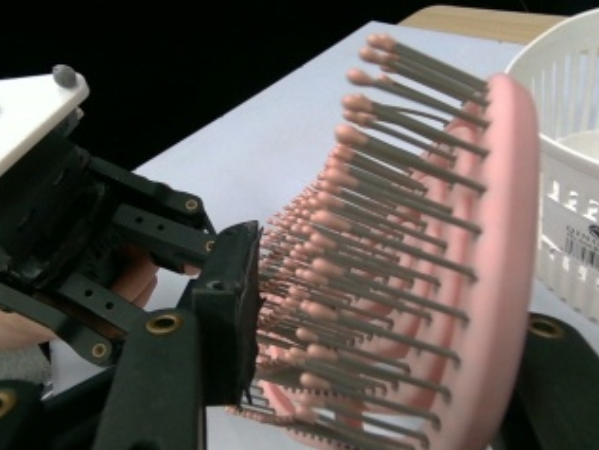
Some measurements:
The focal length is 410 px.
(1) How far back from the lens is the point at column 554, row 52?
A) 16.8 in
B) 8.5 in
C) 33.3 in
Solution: B
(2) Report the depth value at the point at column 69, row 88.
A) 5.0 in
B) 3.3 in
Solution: A
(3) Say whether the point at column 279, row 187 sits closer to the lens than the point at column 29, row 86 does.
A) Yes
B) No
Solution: B
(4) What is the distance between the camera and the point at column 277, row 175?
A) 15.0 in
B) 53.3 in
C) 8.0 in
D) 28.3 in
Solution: A
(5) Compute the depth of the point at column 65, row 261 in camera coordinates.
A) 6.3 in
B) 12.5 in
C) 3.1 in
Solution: A
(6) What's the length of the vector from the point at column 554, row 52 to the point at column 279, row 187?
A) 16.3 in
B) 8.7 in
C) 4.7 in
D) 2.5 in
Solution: B
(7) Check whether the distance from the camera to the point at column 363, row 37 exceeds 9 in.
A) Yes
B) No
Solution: A
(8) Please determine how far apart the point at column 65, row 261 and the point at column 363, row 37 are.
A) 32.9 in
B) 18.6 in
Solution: B
